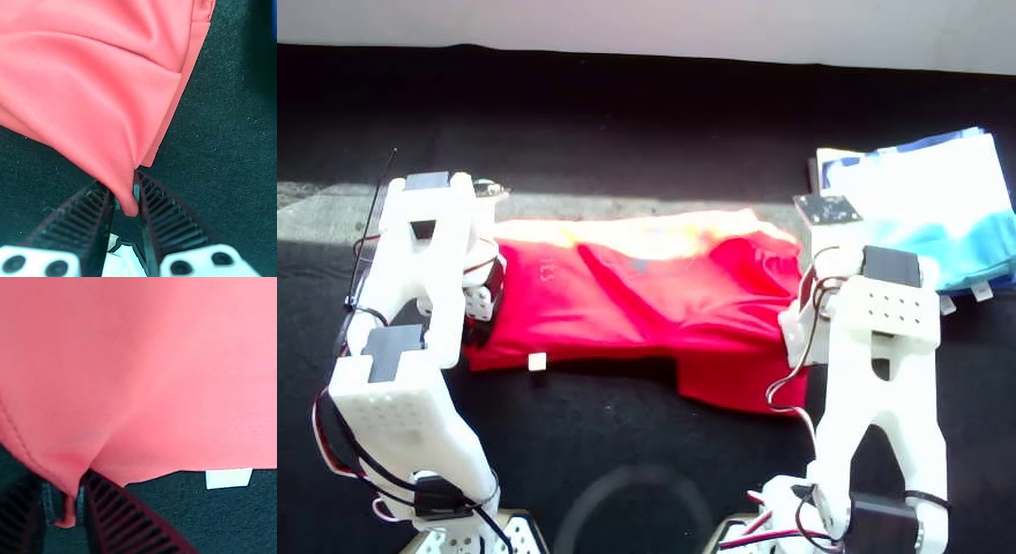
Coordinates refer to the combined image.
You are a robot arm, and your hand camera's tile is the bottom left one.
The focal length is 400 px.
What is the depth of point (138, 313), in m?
0.10
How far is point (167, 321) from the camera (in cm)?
10.6
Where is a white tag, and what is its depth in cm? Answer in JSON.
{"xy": [227, 477], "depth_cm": 17.4}
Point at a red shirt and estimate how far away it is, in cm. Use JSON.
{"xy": [164, 346], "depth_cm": 11.1}
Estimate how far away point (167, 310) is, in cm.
10.4
